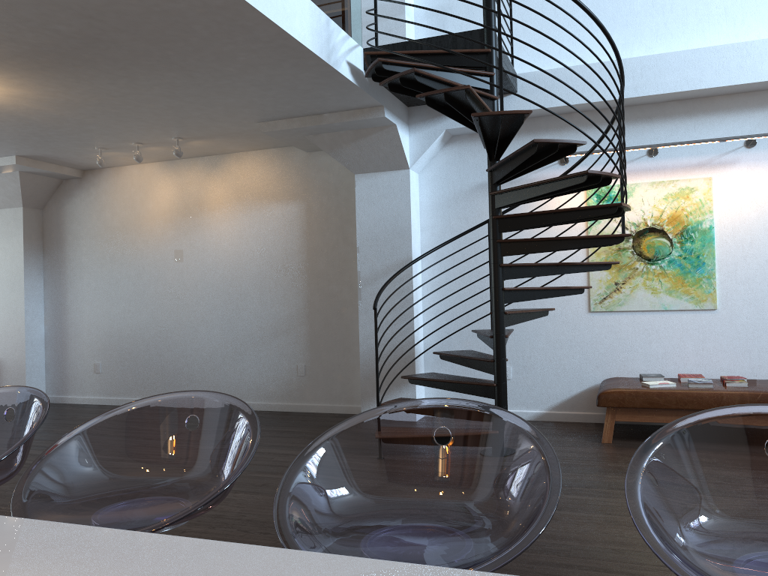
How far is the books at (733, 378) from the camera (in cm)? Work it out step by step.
Endpoints: (720, 378), (745, 378)
True span ≈ 21.7 cm
Apparent span = 745 − 720 = 25 px
Focal length ≈ 670 px
Distance = focal length × true span ÷ apparent span = 670 × 21.7 ÷ 25 = 581.6 cm
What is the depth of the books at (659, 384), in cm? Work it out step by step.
Endpoints: (642, 385), (676, 384)
True span ≈ 28.5 cm
Apparent span = √((676 − 642)² + (385 − 384)²) = 34 px
Distance = focal length × true span ÷ apparent span = 670 × 28.5 ÷ 34 = 561.6 cm
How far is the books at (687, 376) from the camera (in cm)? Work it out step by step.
Endpoints: (678, 377), (704, 377)
True span ≈ 23.2 cm
Apparent span = 704 − 678 = 26 px
Distance = focal length × true span ÷ apparent span = 670 × 23.2 ÷ 26 = 597.8 cm
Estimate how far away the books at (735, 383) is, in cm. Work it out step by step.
Endpoints: (723, 384), (748, 383)
True span ≈ 20.4 cm
Apparent span = √((748 − 723)² + (384 − 383)²) = 25 px
Distance = focal length × true span ÷ apparent span = 670 × 20.4 ÷ 25 = 546.7 cm
